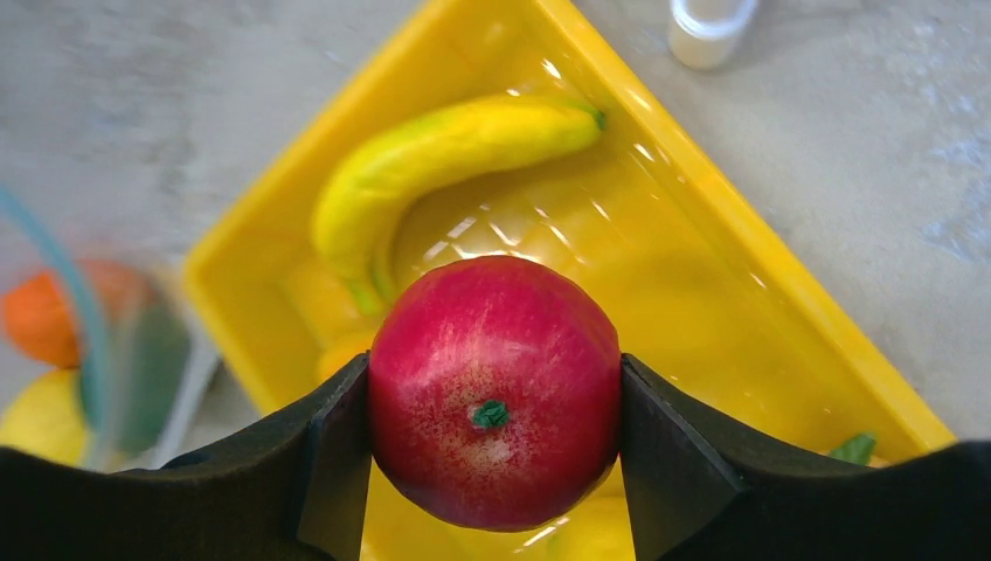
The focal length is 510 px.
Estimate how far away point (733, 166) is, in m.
0.255
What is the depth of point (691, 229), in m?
0.261
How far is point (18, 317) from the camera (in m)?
0.306
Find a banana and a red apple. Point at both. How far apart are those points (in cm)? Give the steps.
Banana: pixel (432, 164), depth ≈ 22.7 cm
Red apple: pixel (494, 351), depth ≈ 11.6 cm
Offset across the image ≈ 7.6 cm
Depth offset = 22.7 - 11.6 = 11.1 cm
Total distance = √(offset across the image² + depth offset²) = √(7.6² + 11.1²) = 13.5 cm
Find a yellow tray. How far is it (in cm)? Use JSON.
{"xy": [748, 222], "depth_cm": 19.7}
